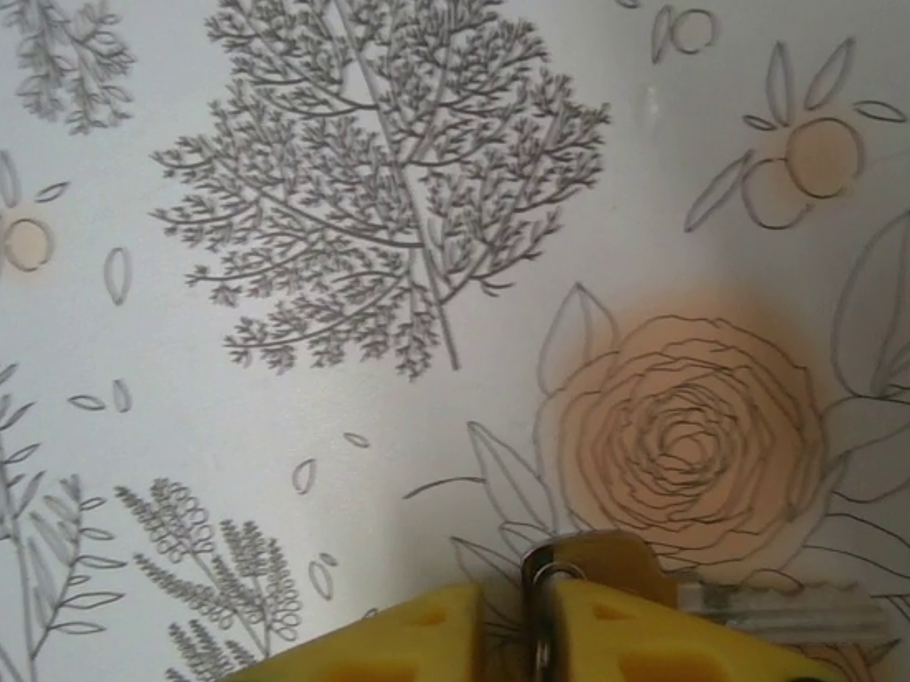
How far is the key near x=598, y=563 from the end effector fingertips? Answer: ~0.5in
